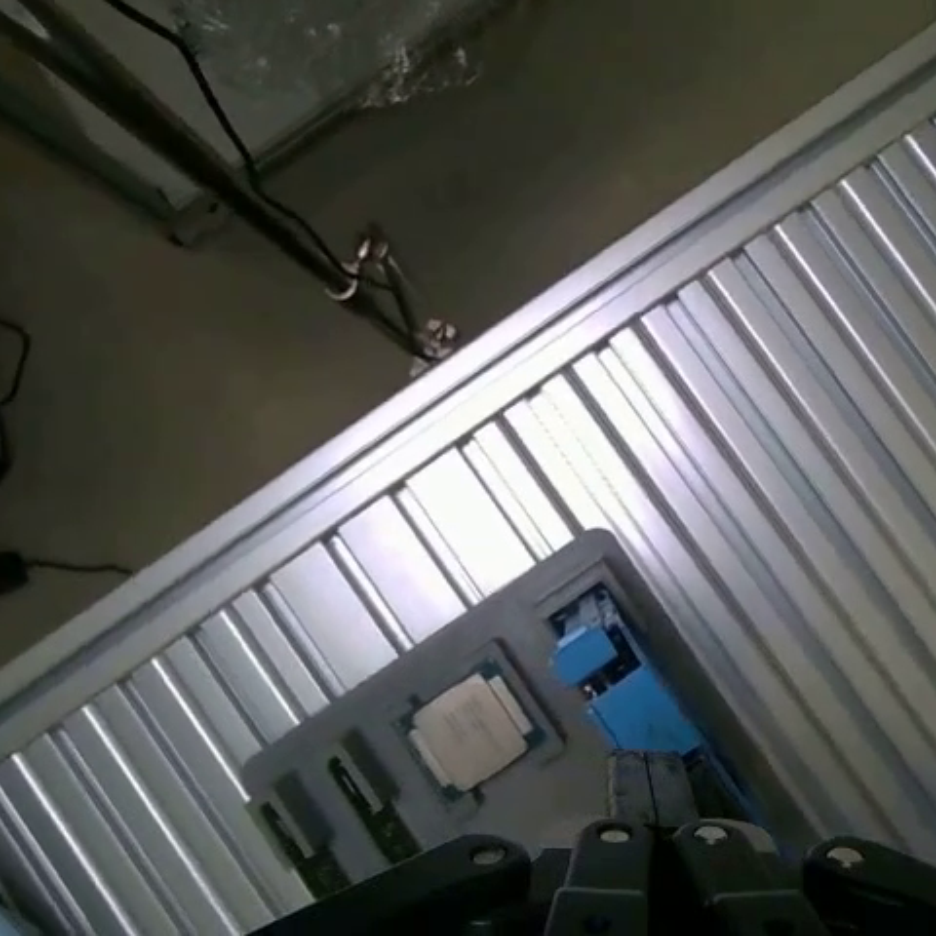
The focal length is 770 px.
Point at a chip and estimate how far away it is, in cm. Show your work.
Pixel: (472, 738)
Edge pixels: (426, 762), (515, 703)
Apparent size = sqrt((515 - 426)**2 + (762 - 703)**2) = 107 px
Physical size ~ 4.7 cm
Distance from the camera = focal length * physical size / apparent size = 770 * 4.7 / 107 = 33.8 cm
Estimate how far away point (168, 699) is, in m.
0.362
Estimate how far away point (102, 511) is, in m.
1.229
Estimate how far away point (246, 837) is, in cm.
35.8
